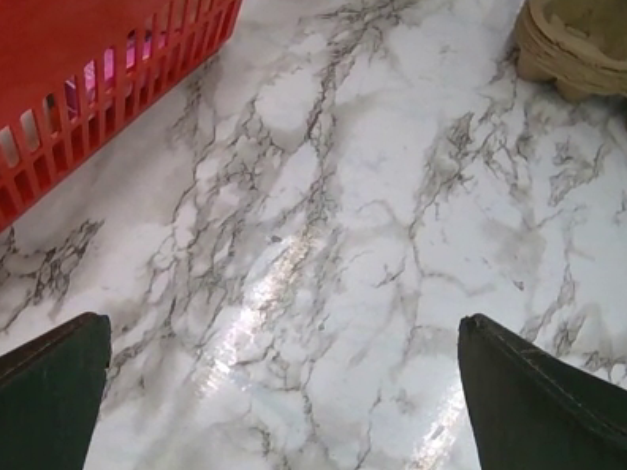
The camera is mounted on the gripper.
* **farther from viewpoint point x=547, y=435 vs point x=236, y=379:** Point x=236, y=379
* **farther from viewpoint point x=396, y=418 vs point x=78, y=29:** Point x=396, y=418
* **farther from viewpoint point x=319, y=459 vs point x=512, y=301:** Point x=512, y=301
